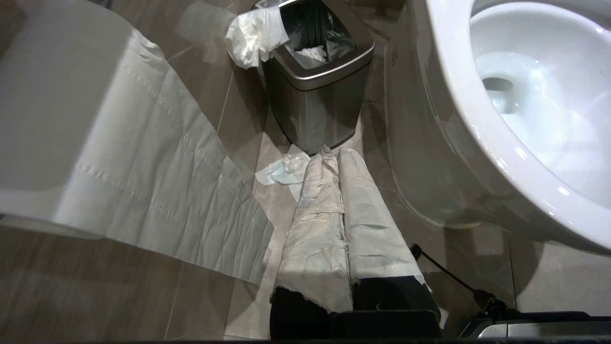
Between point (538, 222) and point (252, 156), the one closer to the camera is point (538, 222).
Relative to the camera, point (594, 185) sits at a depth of 42.6 centimetres.
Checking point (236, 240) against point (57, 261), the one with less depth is point (57, 261).
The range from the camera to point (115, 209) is 14.8 centimetres.
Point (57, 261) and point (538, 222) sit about 43.7 centimetres from each other.
